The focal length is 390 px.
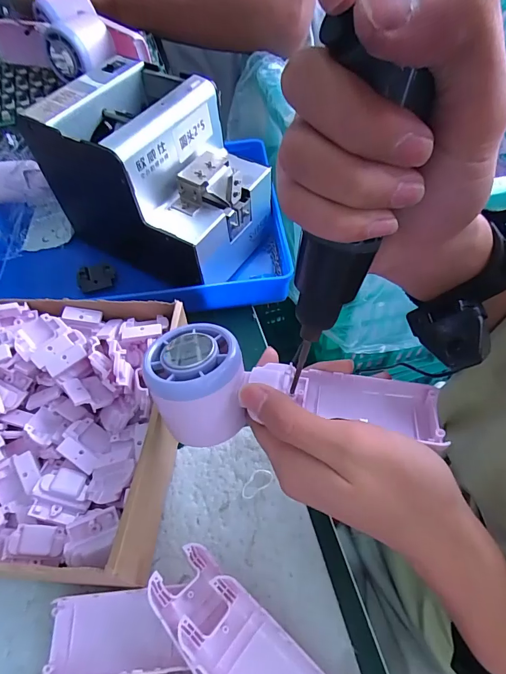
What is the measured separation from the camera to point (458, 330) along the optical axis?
0.21m

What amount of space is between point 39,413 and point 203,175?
0.24 m

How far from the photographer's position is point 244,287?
0.37 m

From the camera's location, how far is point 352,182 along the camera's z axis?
0.430 feet

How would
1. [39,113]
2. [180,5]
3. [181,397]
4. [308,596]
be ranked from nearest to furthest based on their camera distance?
[181,397] < [308,596] < [39,113] < [180,5]

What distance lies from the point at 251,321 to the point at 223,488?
16.1 centimetres

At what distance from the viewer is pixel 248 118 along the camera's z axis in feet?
1.93

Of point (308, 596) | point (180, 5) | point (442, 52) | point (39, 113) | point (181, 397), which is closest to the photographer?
point (442, 52)

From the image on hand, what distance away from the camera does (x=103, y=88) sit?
1.154ft

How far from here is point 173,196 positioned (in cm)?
35.9

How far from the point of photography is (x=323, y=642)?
24.5 centimetres

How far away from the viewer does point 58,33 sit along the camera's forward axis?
1.325ft

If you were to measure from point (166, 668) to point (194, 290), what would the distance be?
0.27m

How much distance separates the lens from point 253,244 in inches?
16.34

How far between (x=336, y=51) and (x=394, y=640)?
17.56 inches

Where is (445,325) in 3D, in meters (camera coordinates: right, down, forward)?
(0.104, -0.006, 0.214)

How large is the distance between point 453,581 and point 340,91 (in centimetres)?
21.3

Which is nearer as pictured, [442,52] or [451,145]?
[442,52]

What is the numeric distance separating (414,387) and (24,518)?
0.867 ft

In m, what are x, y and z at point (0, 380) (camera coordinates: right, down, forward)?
(-0.198, 0.034, 0.309)

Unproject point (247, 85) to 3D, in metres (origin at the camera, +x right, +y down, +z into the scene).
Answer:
(-0.008, -0.358, 0.562)

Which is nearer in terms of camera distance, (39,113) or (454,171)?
(454,171)

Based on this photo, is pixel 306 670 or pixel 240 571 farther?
pixel 240 571
